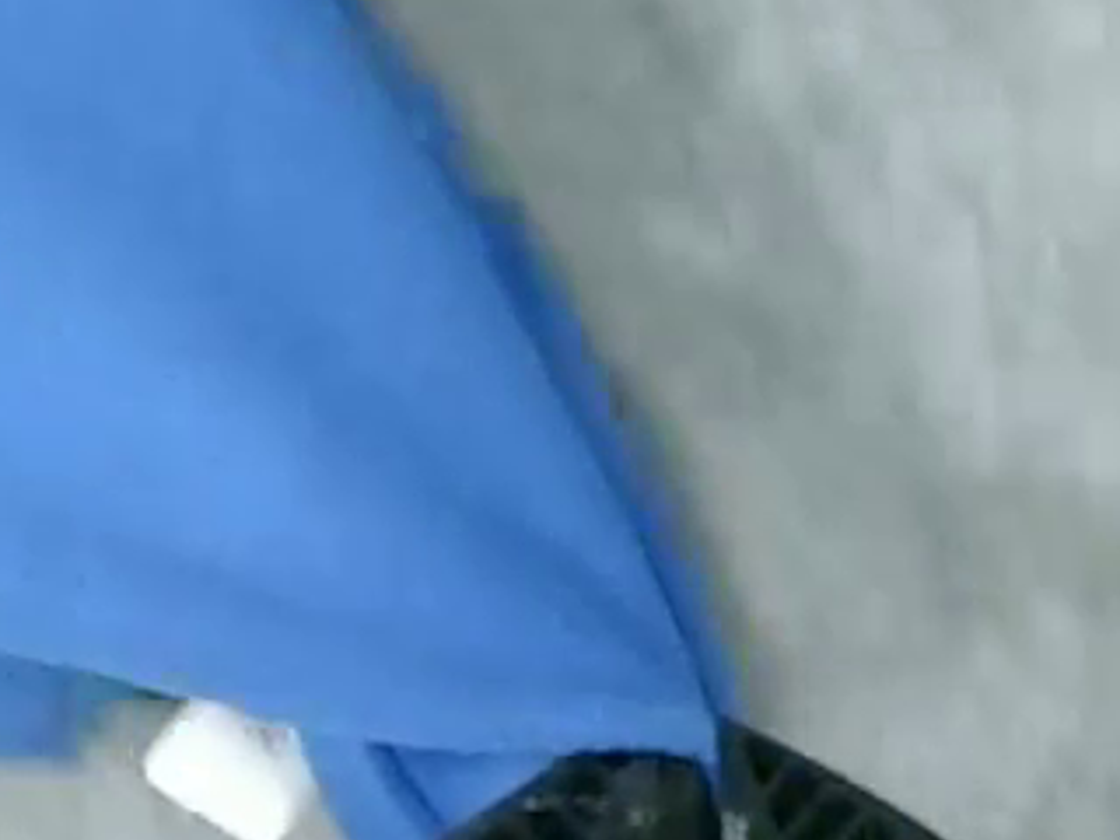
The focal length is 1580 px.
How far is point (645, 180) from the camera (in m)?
0.155
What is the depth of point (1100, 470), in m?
0.169
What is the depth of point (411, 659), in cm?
15.0
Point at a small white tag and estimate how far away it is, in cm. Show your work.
Position in the image: (232, 768)
Edge pixels: (167, 726), (304, 810)
Apparent size = sqrt((304 - 167)^2 + (810 - 726)^2) = 161 px
Real size ≈ 1.7 cm
Distance from the camera = focal length * real size / apparent size = 1580 * 1.7 / 161 = 16.7 cm
